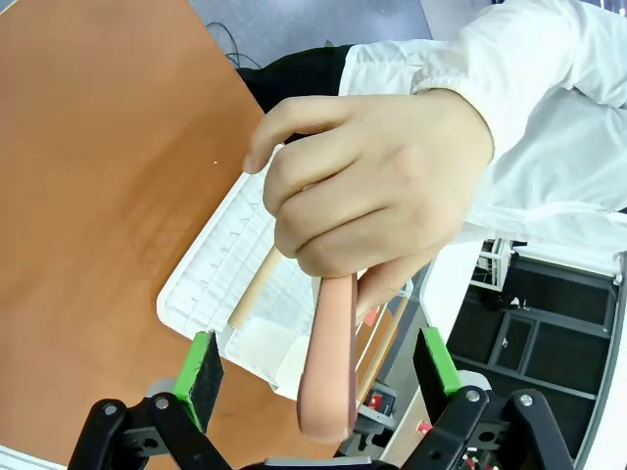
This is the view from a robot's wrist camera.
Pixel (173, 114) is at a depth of 39.7 centimeters.
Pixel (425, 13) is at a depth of 251.5 centimeters.
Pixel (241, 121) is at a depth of 48.2 centimeters.
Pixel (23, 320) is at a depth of 28.6 centimeters.
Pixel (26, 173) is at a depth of 27.2 centimeters.
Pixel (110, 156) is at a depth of 34.5 centimeters.
